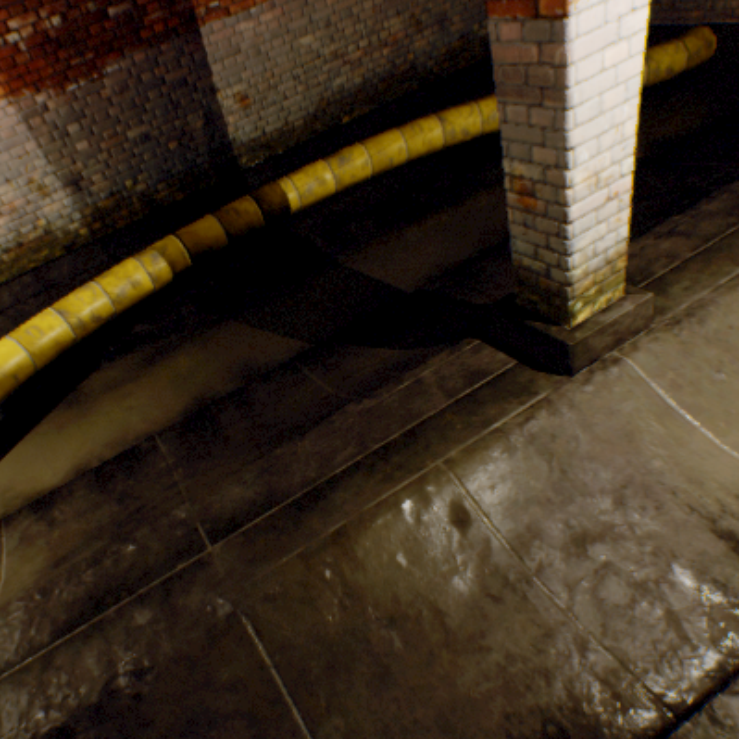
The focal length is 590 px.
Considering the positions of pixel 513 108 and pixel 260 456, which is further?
pixel 260 456

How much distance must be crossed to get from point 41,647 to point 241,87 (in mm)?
6096

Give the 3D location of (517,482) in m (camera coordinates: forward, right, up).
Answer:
(3.18, 0.74, -0.58)

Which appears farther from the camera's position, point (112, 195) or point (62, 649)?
point (112, 195)

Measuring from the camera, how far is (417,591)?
2.87m

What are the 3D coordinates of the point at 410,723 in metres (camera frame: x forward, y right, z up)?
(2.54, 0.16, -1.50)

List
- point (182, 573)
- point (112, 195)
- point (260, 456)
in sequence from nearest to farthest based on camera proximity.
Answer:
point (182, 573), point (260, 456), point (112, 195)

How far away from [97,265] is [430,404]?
475 centimetres

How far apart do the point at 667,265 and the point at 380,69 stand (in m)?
4.94

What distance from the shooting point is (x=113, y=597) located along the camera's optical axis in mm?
2897

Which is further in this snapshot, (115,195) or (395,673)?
(115,195)

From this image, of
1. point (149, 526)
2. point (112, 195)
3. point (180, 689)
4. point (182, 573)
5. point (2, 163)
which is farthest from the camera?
point (112, 195)

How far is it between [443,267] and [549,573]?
3.40 metres

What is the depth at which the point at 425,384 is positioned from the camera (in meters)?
3.74

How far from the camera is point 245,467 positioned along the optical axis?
3467 mm

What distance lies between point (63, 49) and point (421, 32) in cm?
437

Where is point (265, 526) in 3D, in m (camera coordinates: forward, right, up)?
(3.09, -0.56, -0.84)

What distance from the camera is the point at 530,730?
2.49 meters

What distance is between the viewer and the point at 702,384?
11.7ft

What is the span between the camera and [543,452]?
3274 mm

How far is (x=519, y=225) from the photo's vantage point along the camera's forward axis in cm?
342

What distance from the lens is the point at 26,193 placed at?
587 cm

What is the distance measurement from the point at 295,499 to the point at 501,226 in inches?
156
